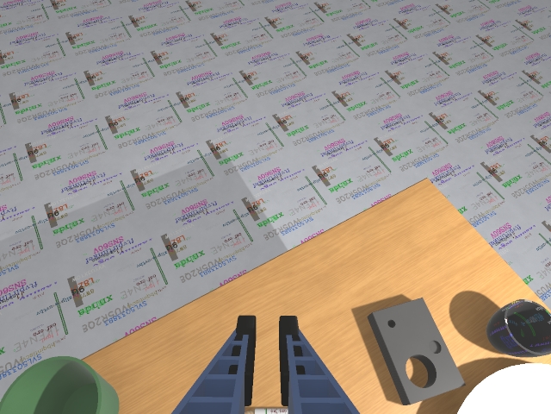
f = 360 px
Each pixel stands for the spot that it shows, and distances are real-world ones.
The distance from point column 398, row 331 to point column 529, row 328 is 0.18 metres.
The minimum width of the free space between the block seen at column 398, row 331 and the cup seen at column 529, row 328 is 0.06 metres.
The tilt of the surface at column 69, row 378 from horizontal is 82 degrees.
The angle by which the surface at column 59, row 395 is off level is 82 degrees.
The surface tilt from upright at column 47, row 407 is 8 degrees.
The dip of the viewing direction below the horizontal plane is 60 degrees.
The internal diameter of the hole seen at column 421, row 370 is 0.04 metres.
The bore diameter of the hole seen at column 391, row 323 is 0.01 metres.
